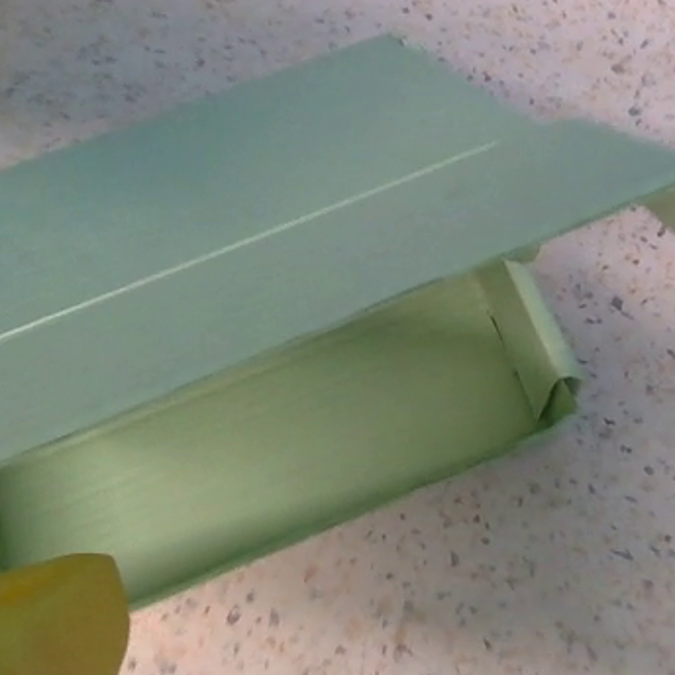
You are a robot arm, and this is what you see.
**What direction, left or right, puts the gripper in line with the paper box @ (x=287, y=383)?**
left

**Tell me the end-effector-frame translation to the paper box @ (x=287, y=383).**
4.5 centimeters to the left / 3.9 centimeters down / 11.0 centimeters forward

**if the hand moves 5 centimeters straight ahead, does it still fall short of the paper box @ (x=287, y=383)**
yes

